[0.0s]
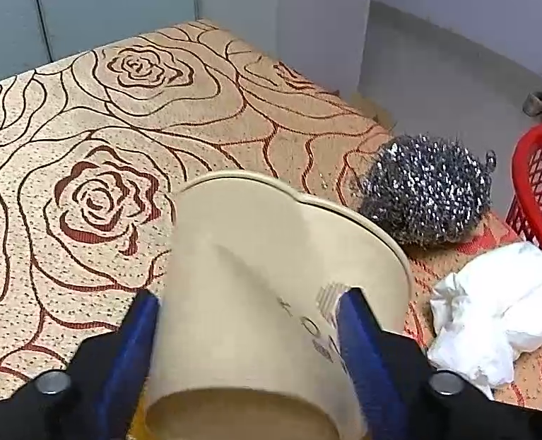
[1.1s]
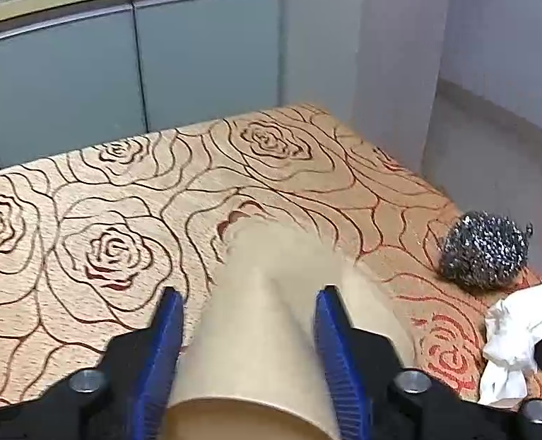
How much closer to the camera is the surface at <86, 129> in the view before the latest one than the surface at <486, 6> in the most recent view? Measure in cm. 157.6 cm
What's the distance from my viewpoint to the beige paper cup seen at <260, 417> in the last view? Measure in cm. 9.2 cm
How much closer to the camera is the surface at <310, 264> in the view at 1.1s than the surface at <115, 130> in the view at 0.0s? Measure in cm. 10.3 cm
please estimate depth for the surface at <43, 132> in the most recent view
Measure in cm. 84.3 cm
